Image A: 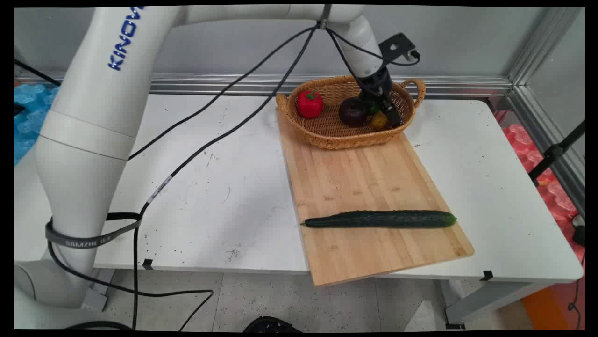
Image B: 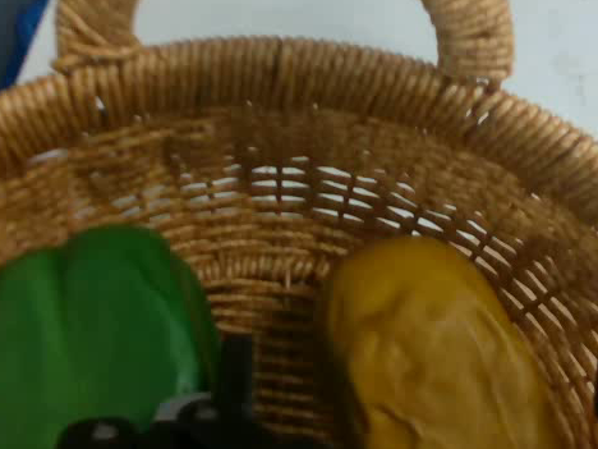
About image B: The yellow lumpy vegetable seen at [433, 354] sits 7.4 in from the camera.
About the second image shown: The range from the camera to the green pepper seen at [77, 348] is 7.2 in.
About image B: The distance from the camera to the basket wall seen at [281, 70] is 7.8 in.
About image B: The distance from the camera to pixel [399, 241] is 8.1 in.
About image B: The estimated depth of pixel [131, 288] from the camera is 7.5 in.
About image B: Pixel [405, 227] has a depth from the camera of 9.3 in.
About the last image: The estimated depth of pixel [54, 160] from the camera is 8.4 in.
